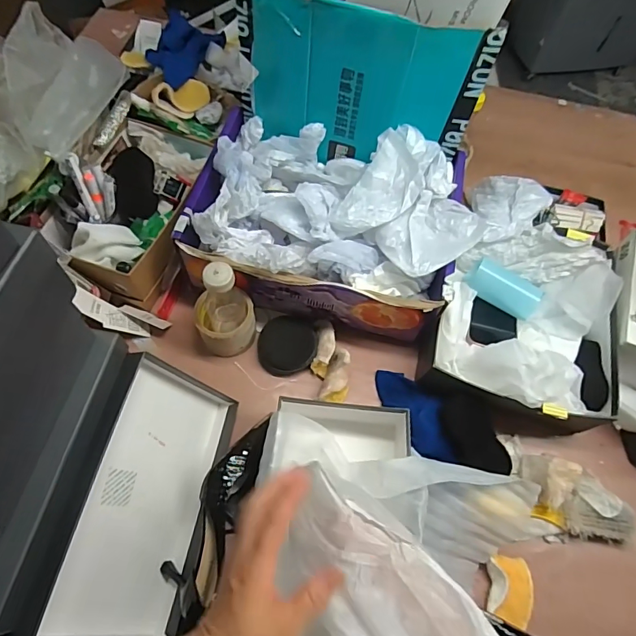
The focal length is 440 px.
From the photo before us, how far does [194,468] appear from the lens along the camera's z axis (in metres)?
0.619

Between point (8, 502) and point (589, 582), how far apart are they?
70.6cm

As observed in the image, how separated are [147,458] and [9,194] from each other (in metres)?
0.480

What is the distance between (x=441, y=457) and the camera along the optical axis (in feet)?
2.075

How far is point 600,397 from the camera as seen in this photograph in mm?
642

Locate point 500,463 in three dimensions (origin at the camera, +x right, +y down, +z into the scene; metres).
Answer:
(0.250, 0.200, 0.617)

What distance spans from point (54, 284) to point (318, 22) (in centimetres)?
48.1

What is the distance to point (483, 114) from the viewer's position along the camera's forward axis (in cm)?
99.9

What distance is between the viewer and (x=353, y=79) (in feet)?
2.099

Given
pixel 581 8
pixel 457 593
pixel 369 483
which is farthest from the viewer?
pixel 581 8

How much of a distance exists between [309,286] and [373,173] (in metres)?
0.196

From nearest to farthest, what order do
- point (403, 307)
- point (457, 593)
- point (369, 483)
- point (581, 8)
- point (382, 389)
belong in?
1. point (457, 593)
2. point (369, 483)
3. point (403, 307)
4. point (382, 389)
5. point (581, 8)

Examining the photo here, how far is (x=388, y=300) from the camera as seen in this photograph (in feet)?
2.038

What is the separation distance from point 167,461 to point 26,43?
0.595m

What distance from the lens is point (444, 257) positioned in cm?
61.6

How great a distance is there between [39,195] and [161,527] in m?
0.533

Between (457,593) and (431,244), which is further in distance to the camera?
(431,244)

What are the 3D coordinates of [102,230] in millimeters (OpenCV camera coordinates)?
(-330, -134, 661)

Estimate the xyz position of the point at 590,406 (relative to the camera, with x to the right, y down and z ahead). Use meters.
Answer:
(0.380, 0.123, 0.633)

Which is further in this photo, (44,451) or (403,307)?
(403,307)

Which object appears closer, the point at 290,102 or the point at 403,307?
the point at 403,307

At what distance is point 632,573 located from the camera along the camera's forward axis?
0.604 m

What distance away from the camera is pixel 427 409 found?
0.653m
